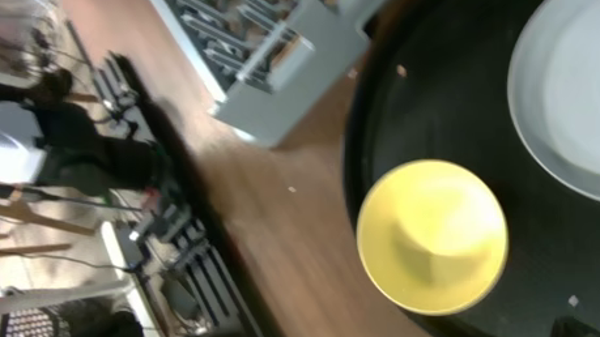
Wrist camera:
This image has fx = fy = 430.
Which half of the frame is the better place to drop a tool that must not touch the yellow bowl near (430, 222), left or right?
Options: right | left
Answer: left
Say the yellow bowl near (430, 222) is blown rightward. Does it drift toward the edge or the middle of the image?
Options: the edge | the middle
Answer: the edge
